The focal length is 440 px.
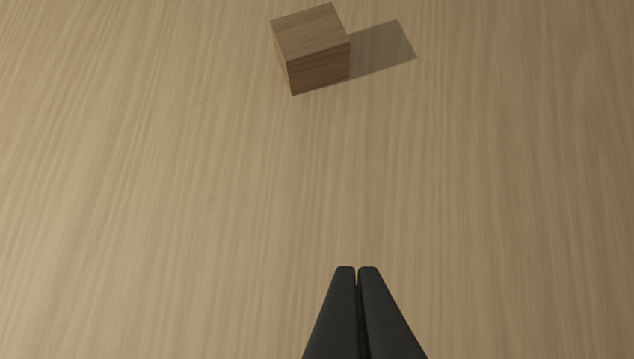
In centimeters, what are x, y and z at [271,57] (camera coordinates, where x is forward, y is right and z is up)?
(40.4, -4.1, 11.2)

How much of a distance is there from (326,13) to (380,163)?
128 millimetres

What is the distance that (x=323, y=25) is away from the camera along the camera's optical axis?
353 millimetres

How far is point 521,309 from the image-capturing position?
0.311m

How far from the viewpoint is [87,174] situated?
36.8 cm

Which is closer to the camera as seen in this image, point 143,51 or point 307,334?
point 307,334

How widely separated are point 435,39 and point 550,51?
10.0 centimetres

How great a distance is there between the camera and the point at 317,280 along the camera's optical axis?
0.325m

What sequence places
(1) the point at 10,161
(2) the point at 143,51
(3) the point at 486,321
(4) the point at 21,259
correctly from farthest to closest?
(2) the point at 143,51
(1) the point at 10,161
(4) the point at 21,259
(3) the point at 486,321

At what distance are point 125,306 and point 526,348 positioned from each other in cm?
28.5

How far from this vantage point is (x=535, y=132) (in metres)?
0.362

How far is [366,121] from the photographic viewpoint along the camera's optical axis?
37.4cm

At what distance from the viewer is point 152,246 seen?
13.44 inches

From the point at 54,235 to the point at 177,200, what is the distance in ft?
0.325

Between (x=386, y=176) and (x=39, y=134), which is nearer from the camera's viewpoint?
(x=386, y=176)

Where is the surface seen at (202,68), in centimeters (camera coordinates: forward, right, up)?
(40.3, -10.5, 10.1)

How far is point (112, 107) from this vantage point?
39.2cm

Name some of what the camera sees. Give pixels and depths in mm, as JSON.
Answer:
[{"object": "block", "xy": [312, 48], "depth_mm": 345}]
